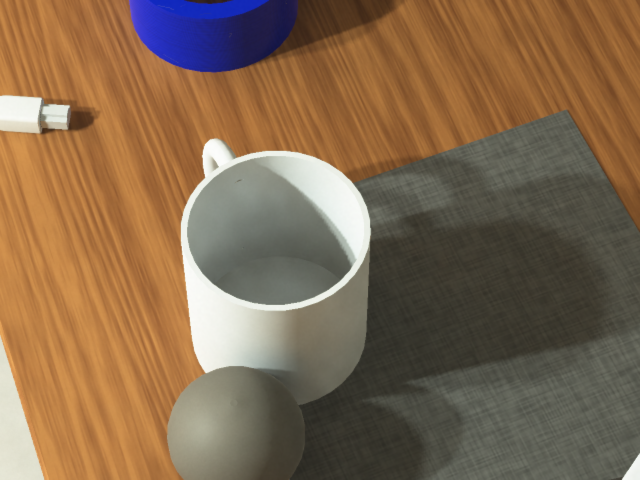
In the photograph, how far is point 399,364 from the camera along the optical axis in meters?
0.991

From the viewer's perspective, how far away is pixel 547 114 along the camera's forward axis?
1.076 m

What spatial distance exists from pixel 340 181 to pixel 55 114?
0.203 meters

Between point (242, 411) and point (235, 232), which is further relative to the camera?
point (235, 232)

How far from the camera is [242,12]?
3.456ft

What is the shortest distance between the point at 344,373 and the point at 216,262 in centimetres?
8.8

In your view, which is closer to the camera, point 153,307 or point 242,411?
point 242,411

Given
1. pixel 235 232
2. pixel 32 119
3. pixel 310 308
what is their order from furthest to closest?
1. pixel 32 119
2. pixel 235 232
3. pixel 310 308

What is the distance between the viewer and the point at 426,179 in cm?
105.2

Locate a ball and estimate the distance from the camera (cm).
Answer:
[236, 427], 90.0 cm

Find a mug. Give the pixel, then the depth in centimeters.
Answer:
[277,258], 102.0 centimeters

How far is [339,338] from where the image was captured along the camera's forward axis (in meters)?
0.942

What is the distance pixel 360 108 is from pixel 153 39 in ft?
0.404

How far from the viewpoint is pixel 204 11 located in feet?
3.457

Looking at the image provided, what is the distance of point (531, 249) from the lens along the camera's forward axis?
3.373 feet

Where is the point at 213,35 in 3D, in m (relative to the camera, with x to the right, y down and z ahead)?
(-0.059, -0.113, 1.063)

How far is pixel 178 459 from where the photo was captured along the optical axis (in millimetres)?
915

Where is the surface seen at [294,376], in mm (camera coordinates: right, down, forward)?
(-13, 67, 952)

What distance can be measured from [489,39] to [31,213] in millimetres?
279
